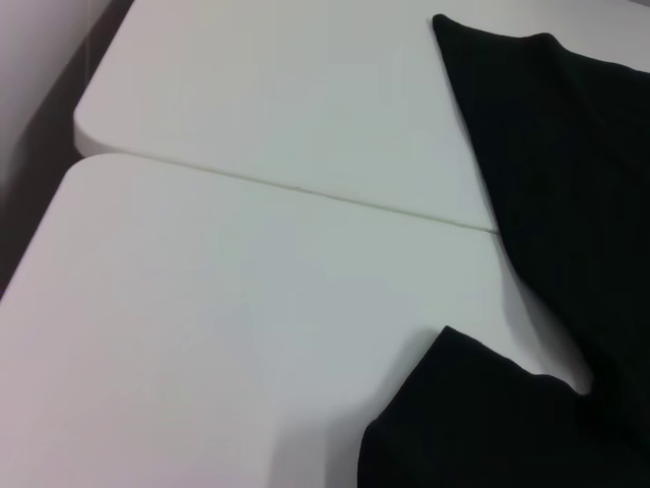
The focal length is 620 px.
Query: Camera-to-surface at (163, 47) range in centimetres?
Result: ~43.2 cm
Query: Between the sleeve near (477, 426) and the table near (255, 305), what's the distance in centimetres?
Result: ~11.4 cm
Query: How far is the sleeve near (477, 426) from where the picture was taken in centimetres?
Result: ~27.6 cm
Query: Quick one: depth of the surface at (648, 356) in centimetres?
Result: ~33.1 cm
